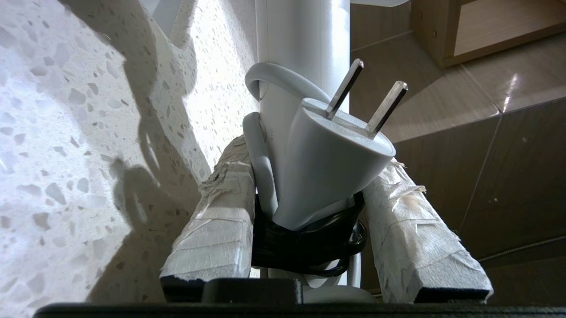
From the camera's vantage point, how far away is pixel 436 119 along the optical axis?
38.9cm
